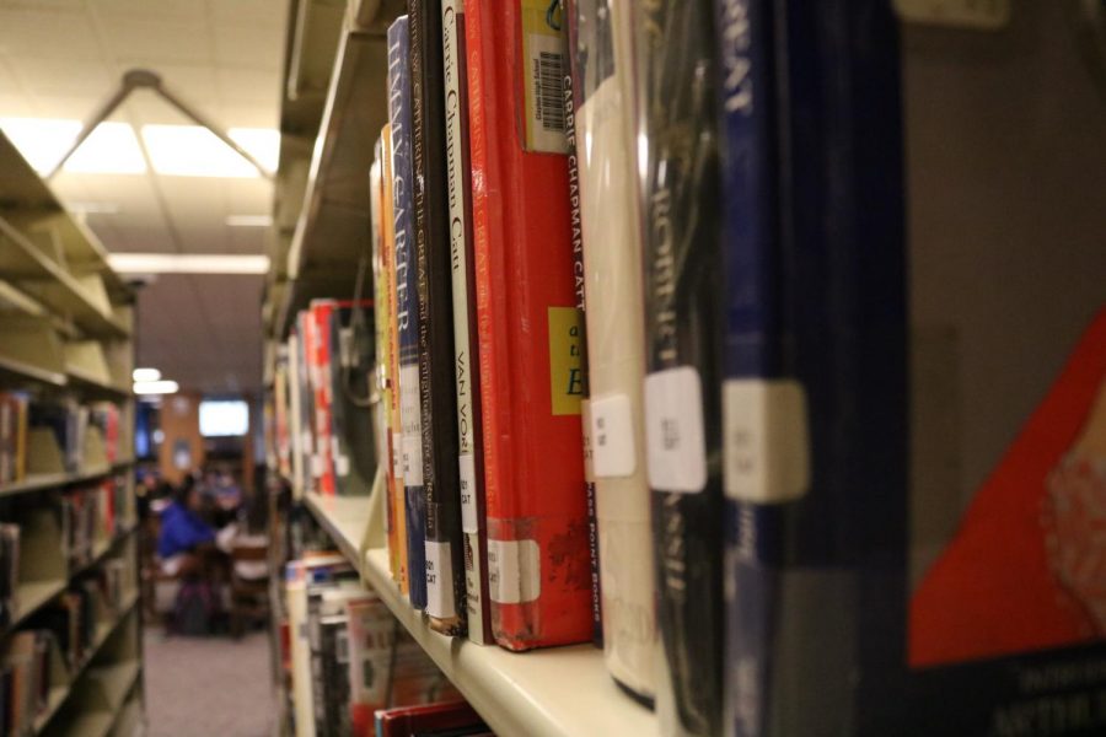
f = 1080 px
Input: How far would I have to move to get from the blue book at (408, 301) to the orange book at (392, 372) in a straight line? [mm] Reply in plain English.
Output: Best guess: 68 millimetres.
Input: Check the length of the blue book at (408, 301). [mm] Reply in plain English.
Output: 275 millimetres or so.
